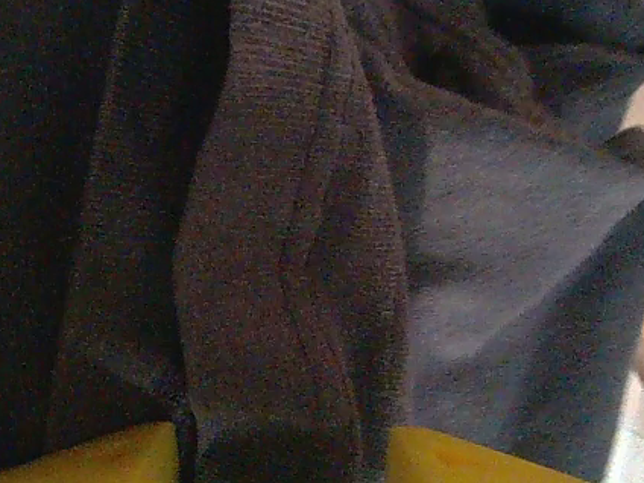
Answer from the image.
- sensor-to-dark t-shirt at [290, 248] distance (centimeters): 9
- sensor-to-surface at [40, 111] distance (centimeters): 8
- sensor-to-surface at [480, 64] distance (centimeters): 13
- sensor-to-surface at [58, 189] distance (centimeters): 8
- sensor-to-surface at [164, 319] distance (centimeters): 9
